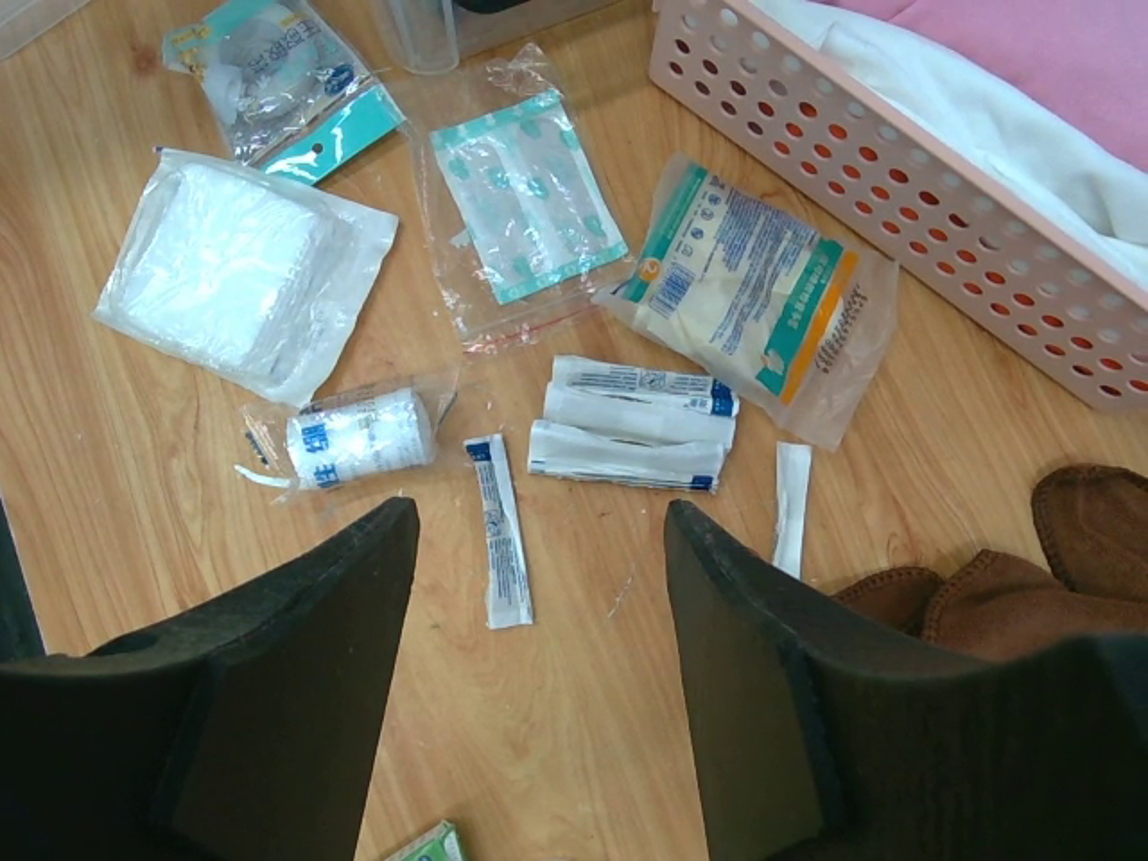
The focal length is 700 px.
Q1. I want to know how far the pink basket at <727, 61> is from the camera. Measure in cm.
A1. 28.3 cm or so.

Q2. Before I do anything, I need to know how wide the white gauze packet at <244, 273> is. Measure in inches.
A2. About 4.0 in across.

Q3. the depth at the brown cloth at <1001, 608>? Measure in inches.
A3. Somewhere near 11.1 in.

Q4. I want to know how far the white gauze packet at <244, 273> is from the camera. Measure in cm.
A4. The depth is 29.9 cm.

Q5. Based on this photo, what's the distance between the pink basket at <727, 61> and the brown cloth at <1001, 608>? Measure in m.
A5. Roughly 0.250 m.

